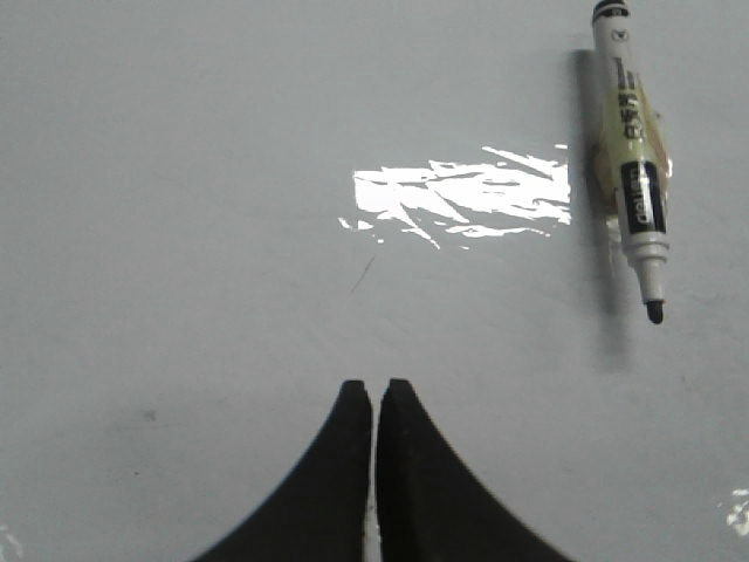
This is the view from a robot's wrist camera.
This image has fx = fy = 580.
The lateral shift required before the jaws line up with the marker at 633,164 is 4 inches right.
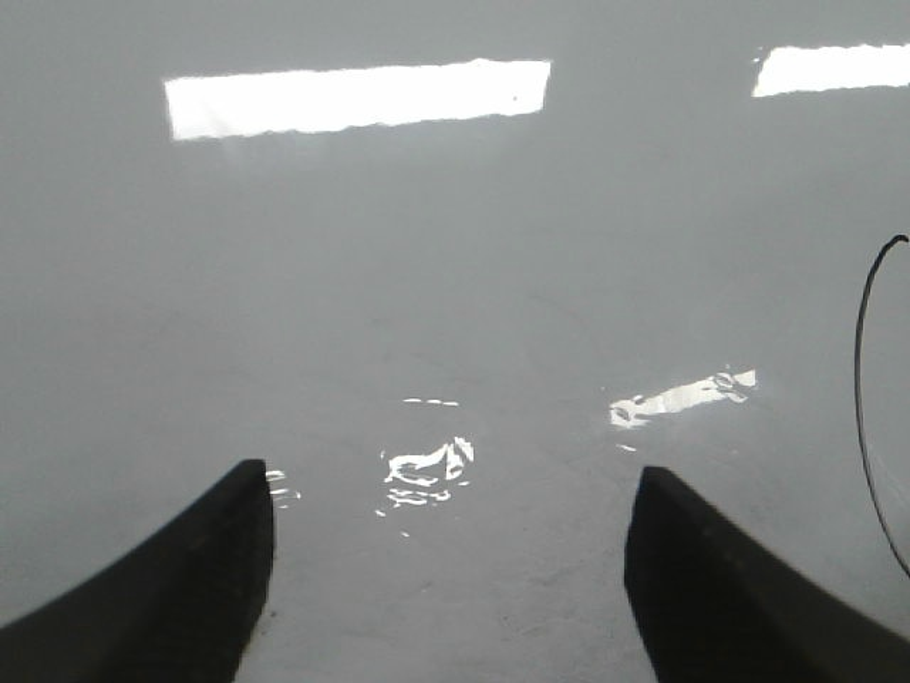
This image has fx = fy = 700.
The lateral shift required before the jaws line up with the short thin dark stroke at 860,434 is 6 inches right.
